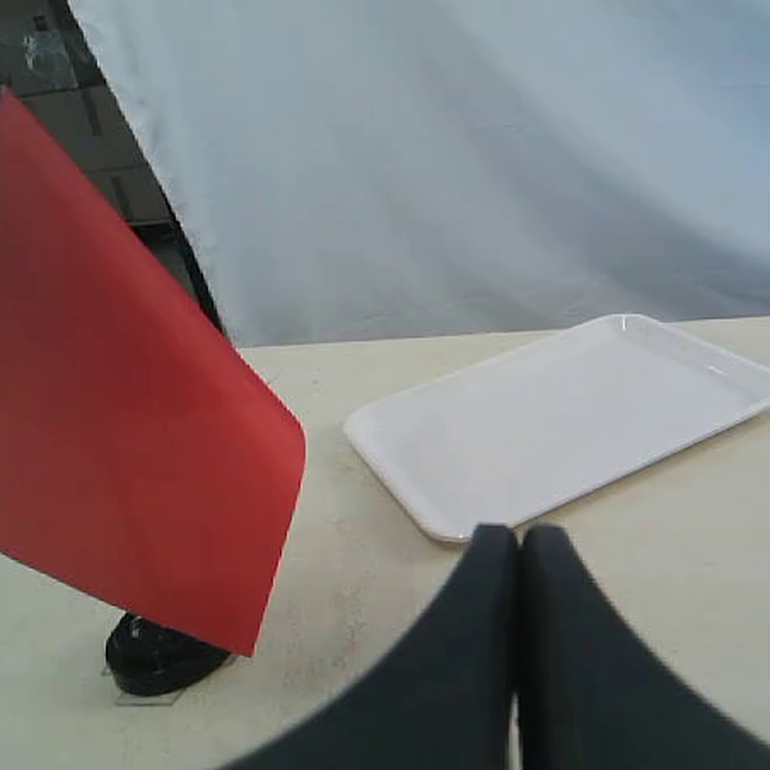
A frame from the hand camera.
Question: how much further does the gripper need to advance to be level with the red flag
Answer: That'd be 221 mm.

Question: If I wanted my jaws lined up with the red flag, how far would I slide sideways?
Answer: About 150 mm left, I think.

